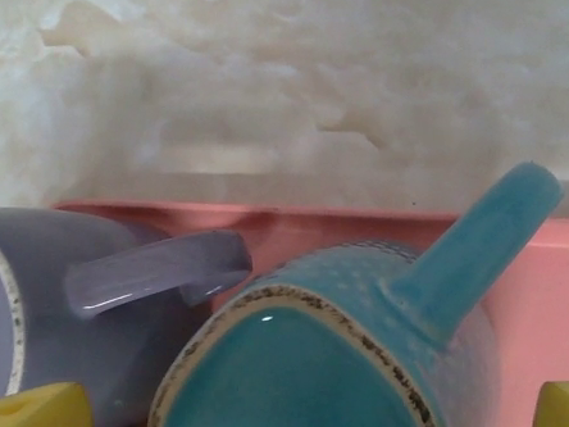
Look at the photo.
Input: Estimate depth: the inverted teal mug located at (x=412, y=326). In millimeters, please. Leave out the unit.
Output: 91
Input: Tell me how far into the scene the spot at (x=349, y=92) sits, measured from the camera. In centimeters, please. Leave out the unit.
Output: 20
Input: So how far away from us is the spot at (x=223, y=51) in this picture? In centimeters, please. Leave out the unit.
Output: 23
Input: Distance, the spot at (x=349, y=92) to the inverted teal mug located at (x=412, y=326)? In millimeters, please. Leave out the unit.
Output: 133
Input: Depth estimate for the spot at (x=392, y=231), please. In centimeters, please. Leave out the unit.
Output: 18
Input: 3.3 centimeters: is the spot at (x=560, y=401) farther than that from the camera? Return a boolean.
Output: true
